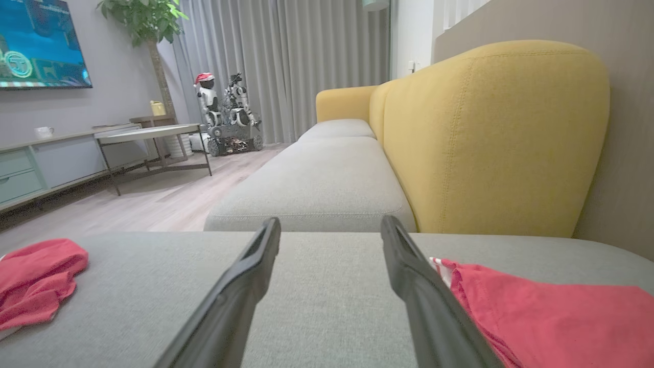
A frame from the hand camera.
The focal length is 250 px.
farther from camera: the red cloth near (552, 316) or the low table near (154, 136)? Between the red cloth near (552, 316) and the low table near (154, 136), the greater distance from the camera belongs to the low table.
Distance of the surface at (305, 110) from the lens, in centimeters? Relative to the camera, the surface at (305, 110) sits at a depth of 364.9 centimeters.
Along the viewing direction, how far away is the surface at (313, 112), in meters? The surface at (313, 112) lies at roughly 3.645 meters from the camera.
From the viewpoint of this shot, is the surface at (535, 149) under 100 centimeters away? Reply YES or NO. YES
